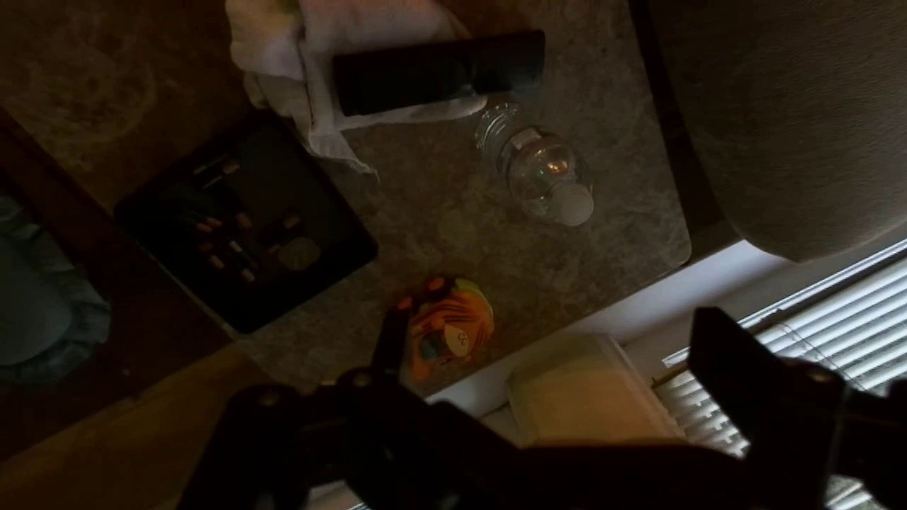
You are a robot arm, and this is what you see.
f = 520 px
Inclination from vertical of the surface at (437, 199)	90 degrees
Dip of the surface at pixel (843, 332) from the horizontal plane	57 degrees
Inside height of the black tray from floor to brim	3.5 centimeters
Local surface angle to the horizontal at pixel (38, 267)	8 degrees
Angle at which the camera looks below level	59 degrees
